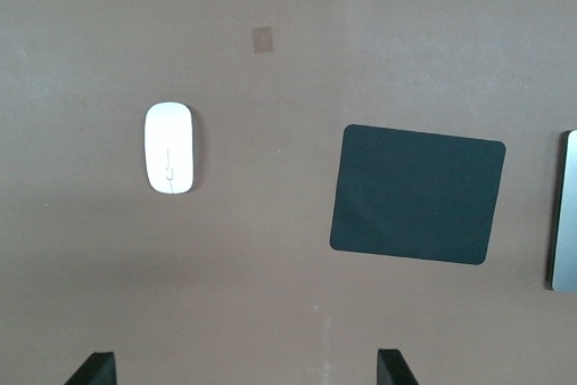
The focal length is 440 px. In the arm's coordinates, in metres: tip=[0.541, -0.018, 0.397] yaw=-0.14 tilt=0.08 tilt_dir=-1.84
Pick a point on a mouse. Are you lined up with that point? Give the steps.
Mouse: at (167, 124)
Where the gripper would land: (271, 188)
Error right in the image ≈ -0.126 m
Error up in the image ≈ 0.083 m
Image right, in the arm's axes = (cos(yaw), sin(yaw)) = (cos(-0.14), sin(-0.14)) = (0.990, -0.140)
Image up, in the arm's axes = (-sin(yaw), cos(yaw)) = (0.140, 0.990)
Move = error right * image right + error up * image up = -0.126 * (0.990, -0.140) + 0.083 * (0.140, 0.990) = (-0.113, 0.100) m
Target = tip + move = (0.541, -0.018) + (-0.113, 0.100) = (0.428, 0.082) m
Distance to move = sqrt((-0.113)^2 + 0.100^2) = 0.151 m
Lined up (within 0.02 m)? 0.151 >= 0.02, so no
